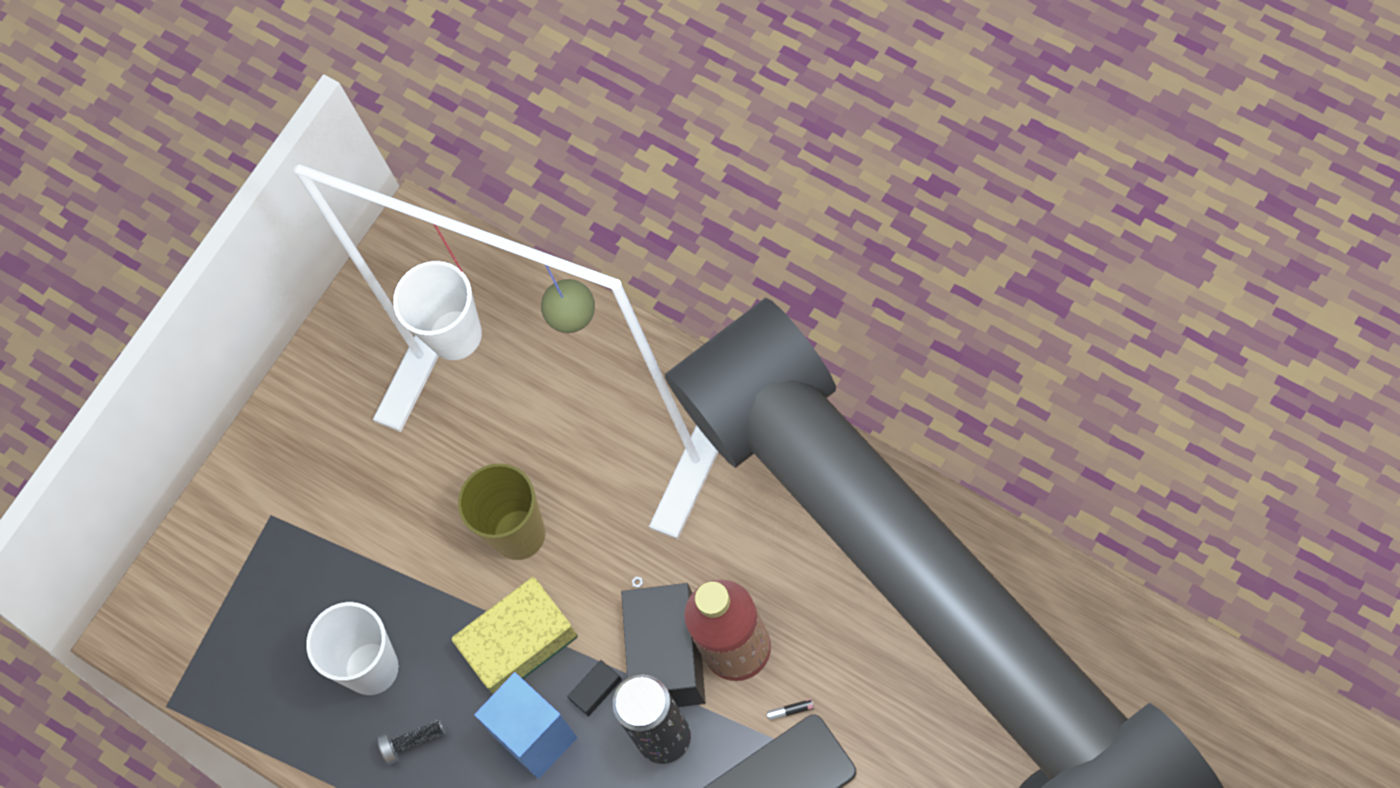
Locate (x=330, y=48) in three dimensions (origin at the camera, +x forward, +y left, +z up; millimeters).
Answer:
(4181, 526, 492)

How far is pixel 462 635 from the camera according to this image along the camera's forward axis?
111.86 inches

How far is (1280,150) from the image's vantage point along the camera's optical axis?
3.899m

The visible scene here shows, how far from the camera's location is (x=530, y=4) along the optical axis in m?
4.156

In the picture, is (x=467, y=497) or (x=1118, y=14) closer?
(x=467, y=497)

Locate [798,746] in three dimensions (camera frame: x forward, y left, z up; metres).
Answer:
(2.783, -0.093, -0.334)

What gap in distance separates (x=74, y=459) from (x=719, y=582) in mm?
648

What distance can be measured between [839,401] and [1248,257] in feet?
1.863

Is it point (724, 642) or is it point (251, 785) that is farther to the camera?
point (251, 785)

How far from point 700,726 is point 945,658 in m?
0.532

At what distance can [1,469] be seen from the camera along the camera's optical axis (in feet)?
13.191

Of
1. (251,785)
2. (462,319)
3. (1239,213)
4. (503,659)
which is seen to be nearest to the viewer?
(462,319)

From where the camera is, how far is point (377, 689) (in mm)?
2859

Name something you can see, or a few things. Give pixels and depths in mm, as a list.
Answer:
- cup (353, 648): 2886 mm
- ball (568, 306): 2593 mm

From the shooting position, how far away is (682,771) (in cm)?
280.0

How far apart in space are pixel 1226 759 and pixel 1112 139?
139.6cm

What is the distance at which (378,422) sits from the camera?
2.975 meters

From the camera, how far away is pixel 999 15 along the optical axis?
13.239ft
